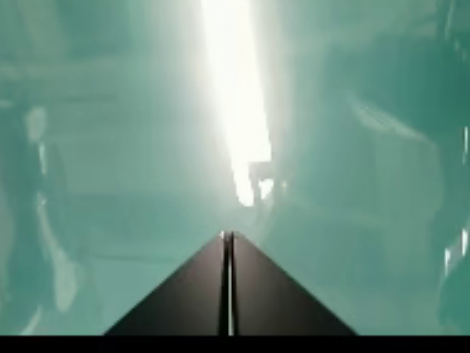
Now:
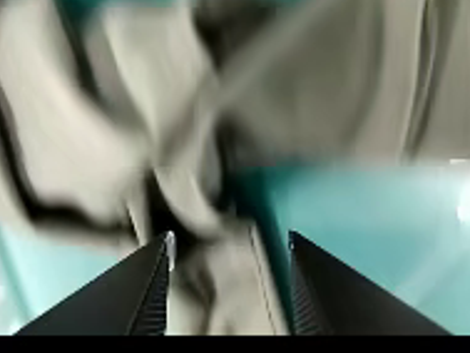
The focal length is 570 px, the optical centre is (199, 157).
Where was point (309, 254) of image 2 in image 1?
on the gripper
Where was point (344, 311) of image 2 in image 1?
on the gripper
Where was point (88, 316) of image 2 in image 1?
on the gripper
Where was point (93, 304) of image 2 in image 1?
on the gripper
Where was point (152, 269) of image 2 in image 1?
on the gripper
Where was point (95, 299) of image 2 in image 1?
on the gripper
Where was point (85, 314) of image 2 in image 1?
on the gripper
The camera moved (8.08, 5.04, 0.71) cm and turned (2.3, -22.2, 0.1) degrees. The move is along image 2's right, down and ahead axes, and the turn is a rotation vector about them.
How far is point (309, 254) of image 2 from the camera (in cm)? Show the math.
Same point in image 1: it moves with the camera, so can't triangulate
Depth: about 14.5 cm
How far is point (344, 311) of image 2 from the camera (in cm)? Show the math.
Same point in image 1: it moves with the camera, so can't triangulate
Depth: about 11.4 cm
